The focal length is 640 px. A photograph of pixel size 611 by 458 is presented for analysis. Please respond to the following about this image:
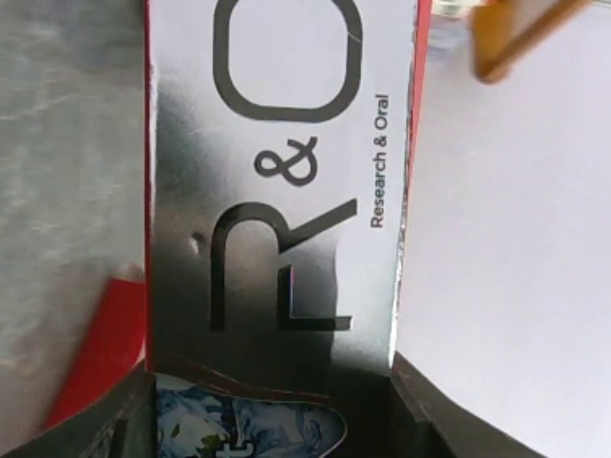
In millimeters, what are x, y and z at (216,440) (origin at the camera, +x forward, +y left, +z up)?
(113, 16, -39)

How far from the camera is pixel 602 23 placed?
0.782 meters

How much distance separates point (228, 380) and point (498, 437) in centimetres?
4.7

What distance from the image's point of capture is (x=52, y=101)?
29.4 cm

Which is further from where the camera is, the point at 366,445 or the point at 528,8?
the point at 528,8

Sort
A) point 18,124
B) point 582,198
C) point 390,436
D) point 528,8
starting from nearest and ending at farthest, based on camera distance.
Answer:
1. point 390,436
2. point 18,124
3. point 528,8
4. point 582,198

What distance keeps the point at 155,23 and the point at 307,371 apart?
65 mm

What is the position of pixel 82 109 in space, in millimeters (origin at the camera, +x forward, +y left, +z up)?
(329, 115, 61)

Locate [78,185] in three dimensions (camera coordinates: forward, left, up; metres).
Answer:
(0.343, 0.123, 0.023)

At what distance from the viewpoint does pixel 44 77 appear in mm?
280

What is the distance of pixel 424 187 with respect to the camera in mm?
787

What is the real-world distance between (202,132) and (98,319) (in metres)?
0.323

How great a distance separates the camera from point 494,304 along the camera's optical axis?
79.0 centimetres

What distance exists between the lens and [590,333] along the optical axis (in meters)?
0.790

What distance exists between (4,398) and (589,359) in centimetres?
70.9

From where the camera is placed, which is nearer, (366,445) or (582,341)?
(366,445)

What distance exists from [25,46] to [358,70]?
19.8cm

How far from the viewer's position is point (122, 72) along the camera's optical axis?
0.384m

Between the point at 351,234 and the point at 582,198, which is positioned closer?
the point at 351,234

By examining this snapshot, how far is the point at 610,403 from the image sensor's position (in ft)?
2.594

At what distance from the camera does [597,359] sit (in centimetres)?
79.0

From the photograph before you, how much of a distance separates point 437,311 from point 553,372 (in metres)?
0.165

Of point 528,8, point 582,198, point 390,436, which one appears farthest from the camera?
point 582,198
